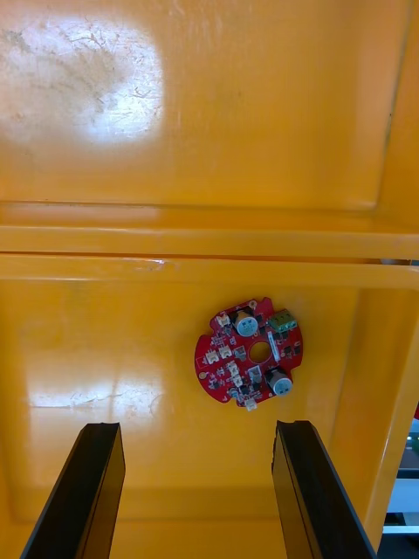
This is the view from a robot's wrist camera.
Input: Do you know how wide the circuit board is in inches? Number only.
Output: 3.6
